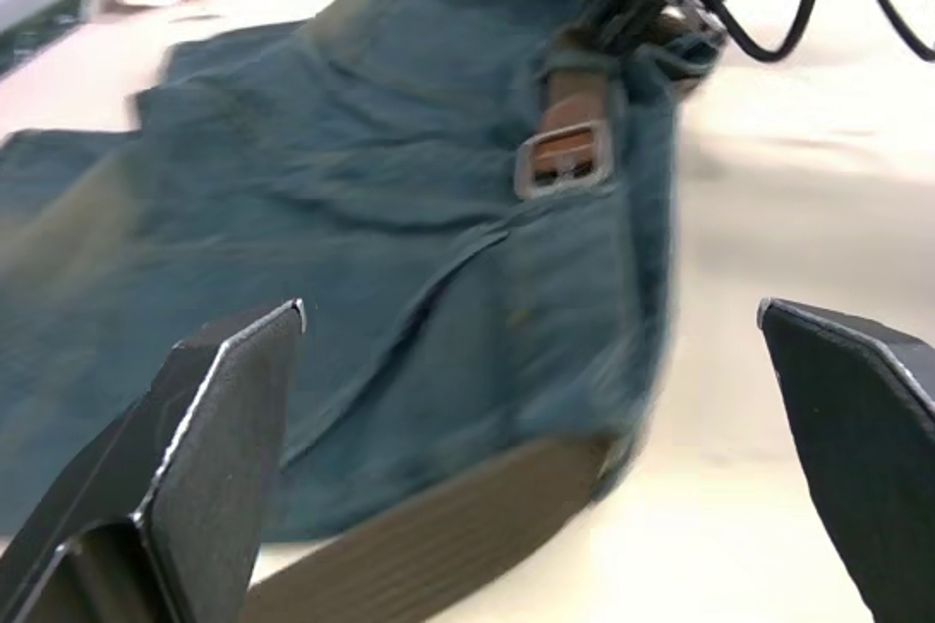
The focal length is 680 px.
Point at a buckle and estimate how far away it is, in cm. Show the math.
Position in the image: (546, 170)
Opposite edges: (516, 169), (611, 149)
Span in pixels = √((611 − 516)² + (169 − 149)²) = 97 px
Real span ≈ 4.8 cm
Depth = focal length × real span / span in pixels = 680 × 4.8 / 97 = 33.6 cm
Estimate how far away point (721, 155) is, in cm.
36.0
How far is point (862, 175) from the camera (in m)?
0.332
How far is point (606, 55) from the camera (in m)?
0.365
